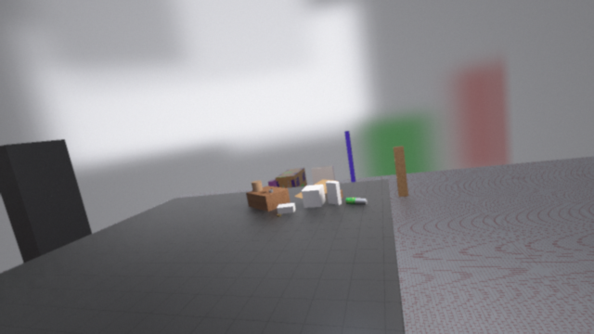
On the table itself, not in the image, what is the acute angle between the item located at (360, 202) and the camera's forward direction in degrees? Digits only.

55

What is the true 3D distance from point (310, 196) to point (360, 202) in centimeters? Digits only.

17.4

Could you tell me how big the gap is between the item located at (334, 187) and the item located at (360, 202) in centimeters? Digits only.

2.1

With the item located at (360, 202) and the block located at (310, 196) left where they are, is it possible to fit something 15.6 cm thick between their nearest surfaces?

nope

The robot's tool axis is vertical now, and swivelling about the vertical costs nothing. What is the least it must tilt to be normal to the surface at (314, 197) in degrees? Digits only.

89

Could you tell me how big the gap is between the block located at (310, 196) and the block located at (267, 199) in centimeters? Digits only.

7.7

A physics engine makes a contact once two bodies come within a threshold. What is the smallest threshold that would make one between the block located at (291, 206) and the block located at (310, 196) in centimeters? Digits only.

3.1

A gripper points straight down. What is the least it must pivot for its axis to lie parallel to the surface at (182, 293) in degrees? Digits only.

90

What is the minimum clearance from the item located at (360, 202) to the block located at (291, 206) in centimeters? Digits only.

17.8

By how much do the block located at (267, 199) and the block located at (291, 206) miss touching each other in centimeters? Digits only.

3.9

